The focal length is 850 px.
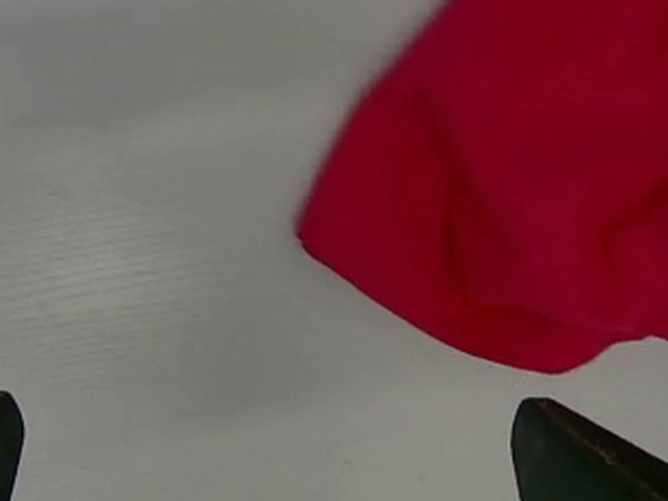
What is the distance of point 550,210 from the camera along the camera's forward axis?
0.292 m

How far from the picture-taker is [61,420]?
29.0 centimetres

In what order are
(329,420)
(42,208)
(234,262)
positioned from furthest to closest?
(329,420) > (234,262) > (42,208)

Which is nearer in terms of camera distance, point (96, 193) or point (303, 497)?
point (96, 193)

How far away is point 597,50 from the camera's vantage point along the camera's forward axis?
304mm

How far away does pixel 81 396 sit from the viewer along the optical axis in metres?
0.290

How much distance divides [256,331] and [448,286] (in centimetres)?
7.2

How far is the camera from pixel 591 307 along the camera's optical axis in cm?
29.6

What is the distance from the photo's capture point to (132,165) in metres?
0.275

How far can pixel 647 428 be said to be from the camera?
38.6 cm

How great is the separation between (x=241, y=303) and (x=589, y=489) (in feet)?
0.662

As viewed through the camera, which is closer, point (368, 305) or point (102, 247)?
point (102, 247)

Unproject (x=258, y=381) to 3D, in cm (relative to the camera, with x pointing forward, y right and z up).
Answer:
(31.2, -2.8, -4.9)

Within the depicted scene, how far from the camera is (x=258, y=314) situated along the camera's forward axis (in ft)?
1.001

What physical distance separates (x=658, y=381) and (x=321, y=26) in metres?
0.221

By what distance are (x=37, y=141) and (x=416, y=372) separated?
0.166m

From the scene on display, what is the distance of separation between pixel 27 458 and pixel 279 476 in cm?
9.6

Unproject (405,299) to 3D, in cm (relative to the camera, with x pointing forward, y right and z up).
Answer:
(31.4, 2.6, -1.8)

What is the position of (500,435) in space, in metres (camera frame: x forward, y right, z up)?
(0.358, 0.071, -0.079)

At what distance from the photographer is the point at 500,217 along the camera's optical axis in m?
0.290

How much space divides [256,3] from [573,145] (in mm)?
120

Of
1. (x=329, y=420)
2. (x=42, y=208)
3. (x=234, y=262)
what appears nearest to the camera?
(x=42, y=208)

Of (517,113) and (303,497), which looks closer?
(517,113)
